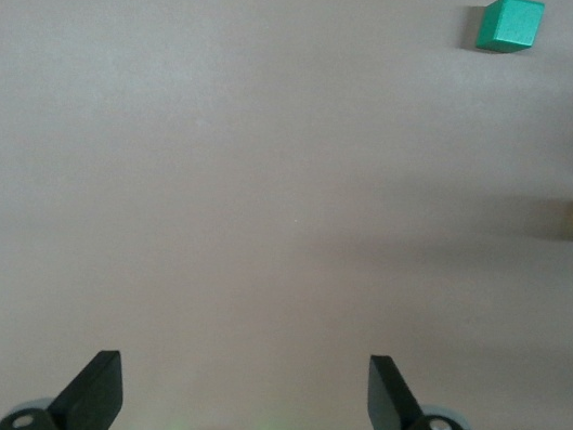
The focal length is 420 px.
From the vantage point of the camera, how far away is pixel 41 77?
564 millimetres

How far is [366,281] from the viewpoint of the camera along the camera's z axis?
62.9cm

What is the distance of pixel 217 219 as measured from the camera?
1.996 feet

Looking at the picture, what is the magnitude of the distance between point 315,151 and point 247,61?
15.1cm

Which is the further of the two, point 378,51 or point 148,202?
point 148,202

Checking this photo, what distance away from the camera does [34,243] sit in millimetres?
615

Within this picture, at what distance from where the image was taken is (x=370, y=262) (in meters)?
0.623

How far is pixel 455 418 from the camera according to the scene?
2.232ft

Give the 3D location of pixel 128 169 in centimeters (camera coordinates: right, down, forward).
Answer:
(-22.6, -6.5, 59.2)

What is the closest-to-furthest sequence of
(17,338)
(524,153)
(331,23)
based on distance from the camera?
(331,23)
(524,153)
(17,338)

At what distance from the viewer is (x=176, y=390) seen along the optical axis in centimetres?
67.0

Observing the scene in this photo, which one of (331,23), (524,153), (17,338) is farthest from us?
(17,338)

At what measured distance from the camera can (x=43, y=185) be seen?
597 millimetres

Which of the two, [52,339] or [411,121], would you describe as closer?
[411,121]

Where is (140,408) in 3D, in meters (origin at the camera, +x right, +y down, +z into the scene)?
(-0.242, 0.322, 0.678)

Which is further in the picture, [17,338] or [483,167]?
[17,338]

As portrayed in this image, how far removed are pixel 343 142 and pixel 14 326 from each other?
585 mm

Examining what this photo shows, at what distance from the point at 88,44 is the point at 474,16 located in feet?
1.674

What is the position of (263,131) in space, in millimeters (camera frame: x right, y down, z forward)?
(-32, -115, 582)

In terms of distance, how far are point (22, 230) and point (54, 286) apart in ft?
0.320

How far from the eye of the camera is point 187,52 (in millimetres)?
558

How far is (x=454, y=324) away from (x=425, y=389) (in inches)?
4.68

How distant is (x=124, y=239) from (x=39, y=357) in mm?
255
